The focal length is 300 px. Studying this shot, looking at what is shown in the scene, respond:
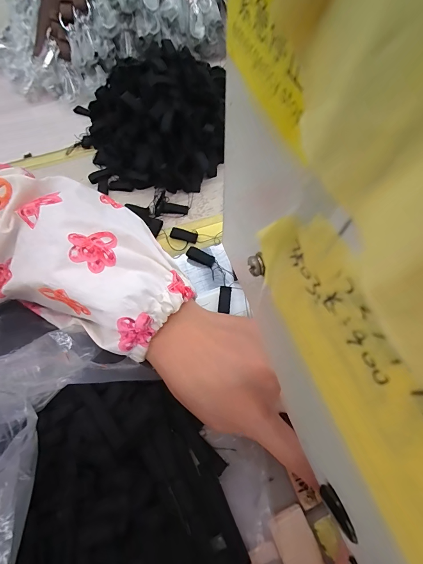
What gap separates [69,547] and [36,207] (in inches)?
7.73

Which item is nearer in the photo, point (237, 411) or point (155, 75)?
point (237, 411)

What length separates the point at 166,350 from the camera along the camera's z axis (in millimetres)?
183

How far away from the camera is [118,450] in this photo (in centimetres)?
17.8

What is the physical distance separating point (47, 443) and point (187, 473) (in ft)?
0.29

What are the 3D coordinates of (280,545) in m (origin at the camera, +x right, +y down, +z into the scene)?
(0.040, 0.152, 0.170)

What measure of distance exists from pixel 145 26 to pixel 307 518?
1.680ft

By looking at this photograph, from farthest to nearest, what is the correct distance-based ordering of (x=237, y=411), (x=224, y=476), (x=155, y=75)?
(x=155, y=75) → (x=224, y=476) → (x=237, y=411)

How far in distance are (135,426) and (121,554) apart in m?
0.06

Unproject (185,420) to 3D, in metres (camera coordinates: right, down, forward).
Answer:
(-0.017, 0.093, 0.199)

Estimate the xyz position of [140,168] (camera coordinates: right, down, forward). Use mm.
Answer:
(-73, -116, 304)

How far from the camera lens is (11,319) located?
0.25m

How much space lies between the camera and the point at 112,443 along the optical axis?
179mm

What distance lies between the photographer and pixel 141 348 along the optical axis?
0.18 metres

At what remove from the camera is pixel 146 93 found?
11.36 inches

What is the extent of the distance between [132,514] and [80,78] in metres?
0.48

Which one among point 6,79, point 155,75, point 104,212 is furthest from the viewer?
point 6,79

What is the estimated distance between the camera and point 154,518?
16.8 cm

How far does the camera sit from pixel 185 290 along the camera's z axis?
0.20 meters

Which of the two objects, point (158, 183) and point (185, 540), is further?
point (158, 183)

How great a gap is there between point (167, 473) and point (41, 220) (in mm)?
178

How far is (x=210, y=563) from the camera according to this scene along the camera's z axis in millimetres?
162
